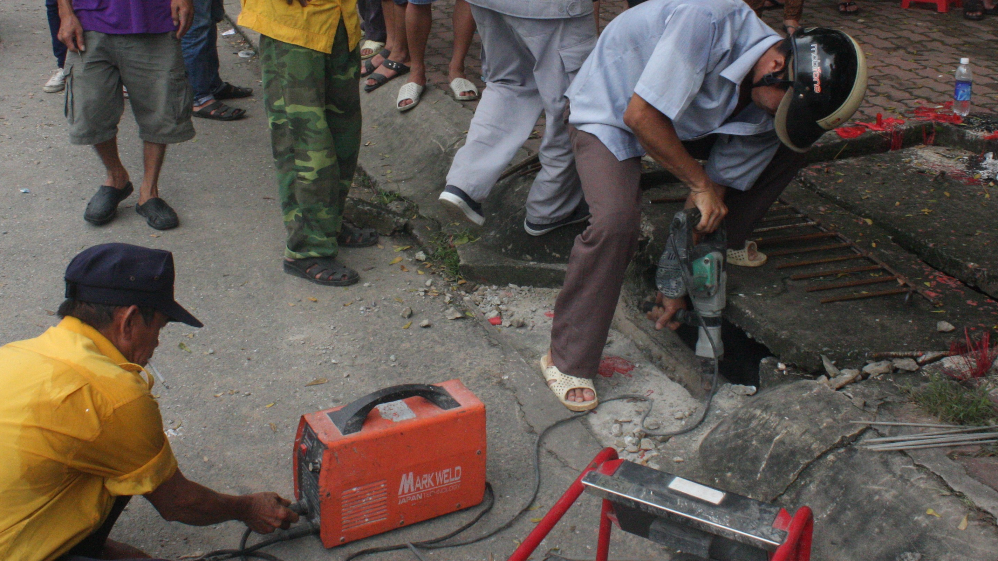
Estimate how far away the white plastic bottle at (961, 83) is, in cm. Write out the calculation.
Opposite edges: (964, 57), (962, 116)
Actual span ≈ 29.2 cm
Span in the image = sqrt((964 - 962)^2 + (116 - 57)^2) = 59 px
Focal length ≈ 1010 px
Depth = focal length * actual span / span in the image = 1010 * 29.2 / 59 = 499.9 cm
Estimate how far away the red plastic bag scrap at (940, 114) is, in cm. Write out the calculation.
Opposite edges: (912, 111), (963, 117)
Actual span ≈ 25.6 cm
Span in the image = sqrt((963 - 912)^2 + (117 - 111)^2) = 51 px
Depth = focal length * actual span / span in the image = 1010 * 25.6 / 51 = 507.0 cm
